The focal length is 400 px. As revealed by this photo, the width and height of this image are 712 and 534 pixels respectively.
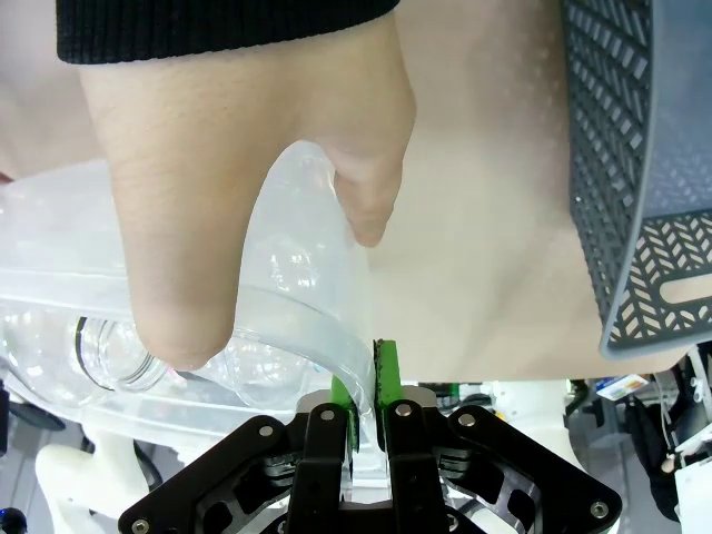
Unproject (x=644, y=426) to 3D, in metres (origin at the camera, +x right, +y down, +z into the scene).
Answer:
(1.787, 0.942, 1.933)

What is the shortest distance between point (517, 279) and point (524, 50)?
8.58 inches

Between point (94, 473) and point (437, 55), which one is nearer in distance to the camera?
point (437, 55)

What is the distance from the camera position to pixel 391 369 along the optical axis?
0.14 metres

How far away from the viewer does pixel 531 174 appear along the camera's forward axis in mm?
275

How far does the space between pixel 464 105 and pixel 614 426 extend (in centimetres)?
271.7

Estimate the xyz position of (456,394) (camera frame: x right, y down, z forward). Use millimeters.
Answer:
(179, 214, 688)

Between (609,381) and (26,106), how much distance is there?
1.87 m

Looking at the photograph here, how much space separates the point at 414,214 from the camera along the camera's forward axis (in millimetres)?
314

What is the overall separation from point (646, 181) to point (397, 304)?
0.29 m

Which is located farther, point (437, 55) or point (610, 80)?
point (437, 55)

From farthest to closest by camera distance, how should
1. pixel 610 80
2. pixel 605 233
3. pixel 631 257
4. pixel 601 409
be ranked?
pixel 601 409 → pixel 605 233 → pixel 631 257 → pixel 610 80

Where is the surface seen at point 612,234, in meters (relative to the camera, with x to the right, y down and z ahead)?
(0.140, -0.022, 0.190)

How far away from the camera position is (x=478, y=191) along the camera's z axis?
0.29 meters

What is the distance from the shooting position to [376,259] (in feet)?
1.17

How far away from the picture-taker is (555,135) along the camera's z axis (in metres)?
0.25

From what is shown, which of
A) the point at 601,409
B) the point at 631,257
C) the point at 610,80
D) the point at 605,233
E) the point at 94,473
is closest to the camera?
the point at 610,80

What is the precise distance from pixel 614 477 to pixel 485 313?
8.480 ft

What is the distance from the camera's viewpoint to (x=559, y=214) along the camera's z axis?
11.80 inches

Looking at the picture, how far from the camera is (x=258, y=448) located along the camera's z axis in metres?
0.10

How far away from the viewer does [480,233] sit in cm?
32.3

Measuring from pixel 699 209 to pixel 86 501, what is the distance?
99.2cm

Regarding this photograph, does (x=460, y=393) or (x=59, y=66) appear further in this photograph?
(x=460, y=393)
